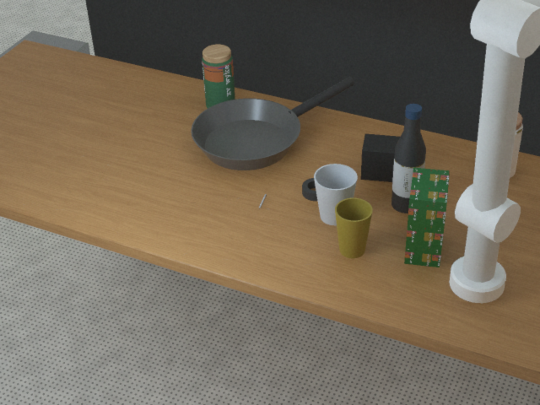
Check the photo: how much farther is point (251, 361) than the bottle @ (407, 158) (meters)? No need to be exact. 1.0 meters
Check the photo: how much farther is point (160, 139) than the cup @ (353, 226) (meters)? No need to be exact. 0.4 meters
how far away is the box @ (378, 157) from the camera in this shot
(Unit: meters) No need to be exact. 1.9 meters
